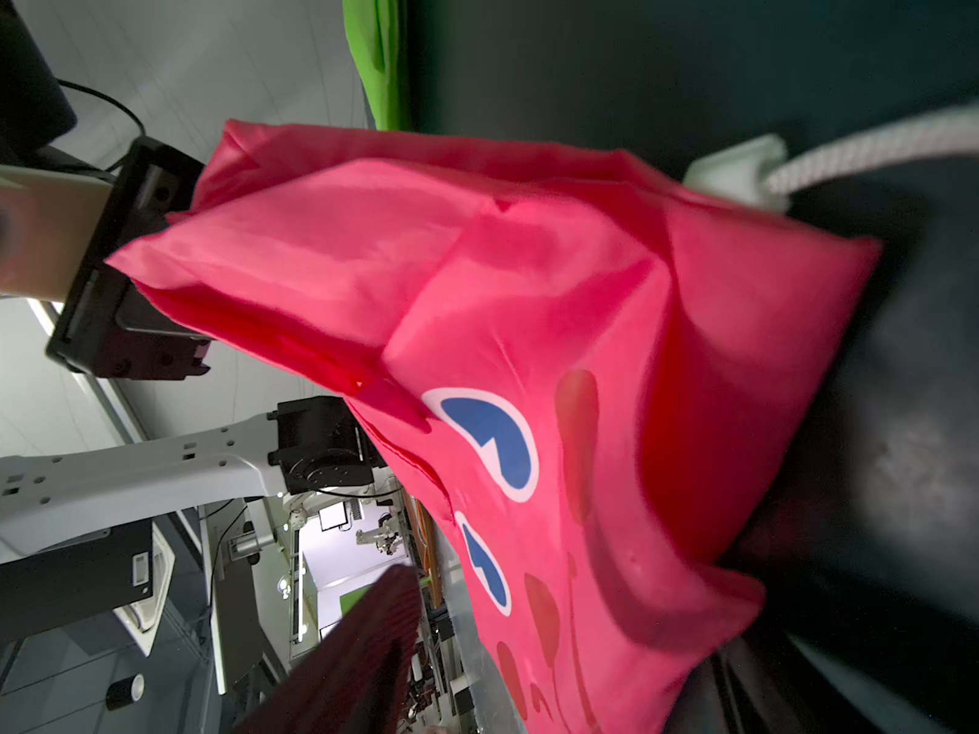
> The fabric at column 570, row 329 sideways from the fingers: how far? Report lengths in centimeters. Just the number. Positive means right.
0.4
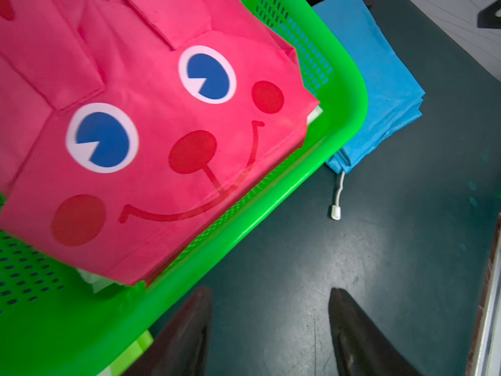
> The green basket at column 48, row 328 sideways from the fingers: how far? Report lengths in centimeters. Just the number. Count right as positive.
-14.8
